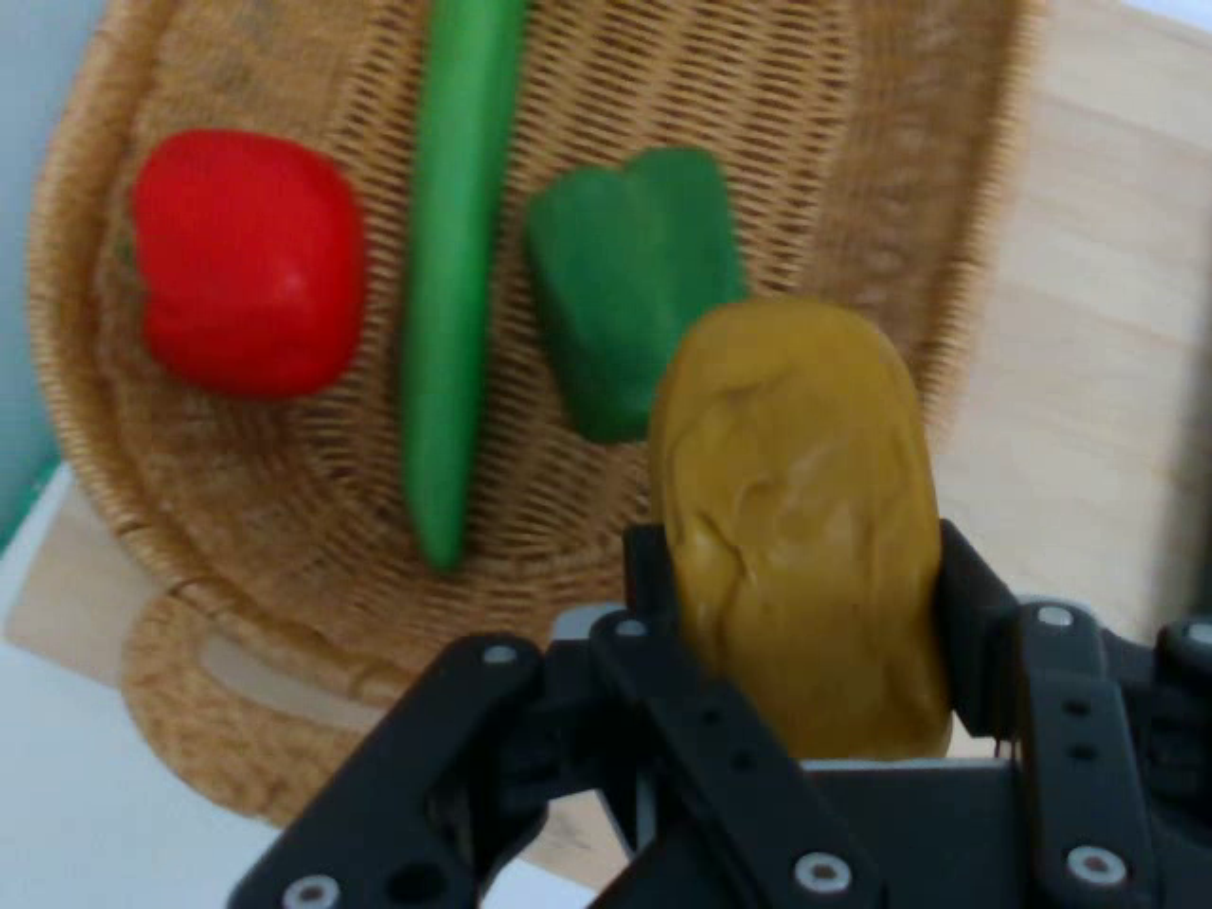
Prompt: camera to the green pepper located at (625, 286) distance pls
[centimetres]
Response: Somewhere near 32.4 centimetres.

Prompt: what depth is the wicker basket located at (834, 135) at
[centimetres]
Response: The camera is 40.1 centimetres from the wicker basket located at (834, 135).

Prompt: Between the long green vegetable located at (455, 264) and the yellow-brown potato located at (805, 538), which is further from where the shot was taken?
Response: The long green vegetable lies farther out.

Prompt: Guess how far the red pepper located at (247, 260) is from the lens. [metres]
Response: Its depth is about 0.326 metres.

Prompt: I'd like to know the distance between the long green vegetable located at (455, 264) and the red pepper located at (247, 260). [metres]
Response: That's roughly 0.066 metres.

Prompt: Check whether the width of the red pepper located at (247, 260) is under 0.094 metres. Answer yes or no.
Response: yes

